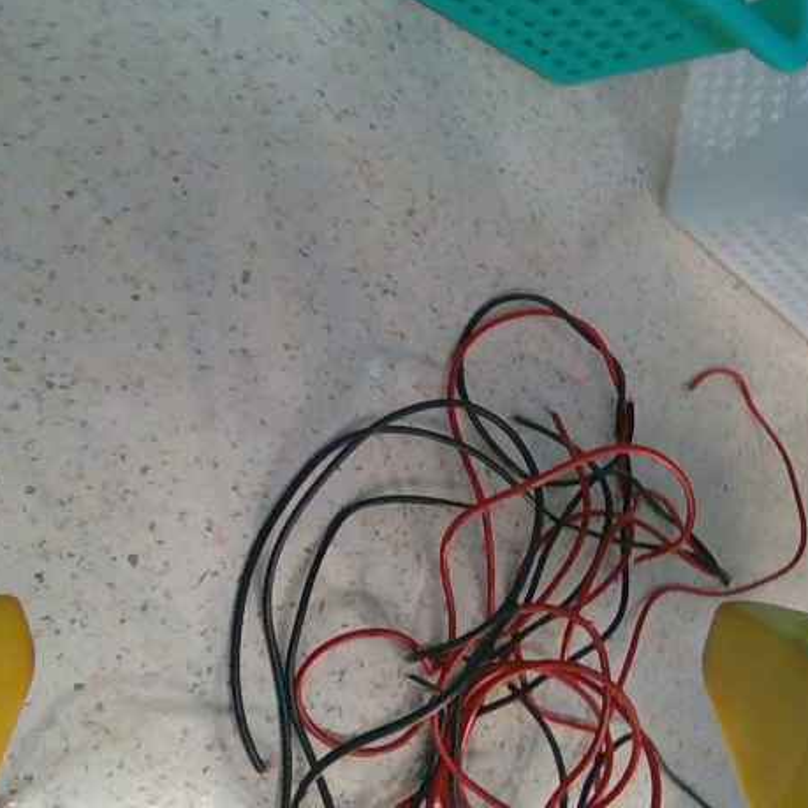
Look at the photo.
Suppose the left side of the image were blacked out. Would the part of the white basket at x=796, y=166 be hidden?
Answer: no
For someone standing behind the camera and looking the same way, is the white basket at x=796, y=166 to their left or right?
Answer: right
